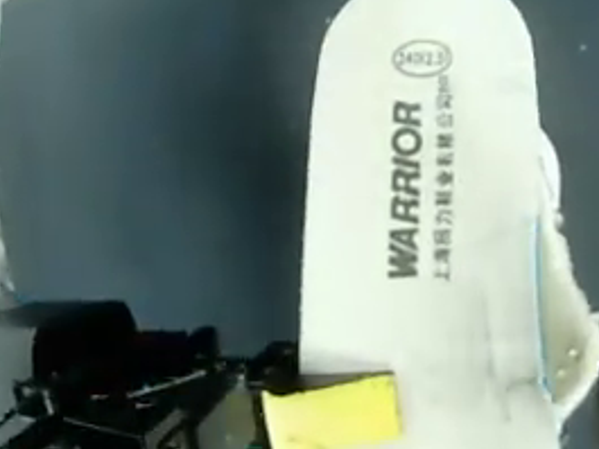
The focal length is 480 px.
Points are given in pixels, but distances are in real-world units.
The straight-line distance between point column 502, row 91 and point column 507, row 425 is 10 cm.
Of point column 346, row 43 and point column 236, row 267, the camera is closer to point column 346, row 43.
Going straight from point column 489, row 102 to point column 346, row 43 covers 5 cm.
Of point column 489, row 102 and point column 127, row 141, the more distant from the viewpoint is point column 127, row 141.
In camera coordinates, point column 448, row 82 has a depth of 13 cm.
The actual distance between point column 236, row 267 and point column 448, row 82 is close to 27 cm.
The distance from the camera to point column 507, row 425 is 12 cm.
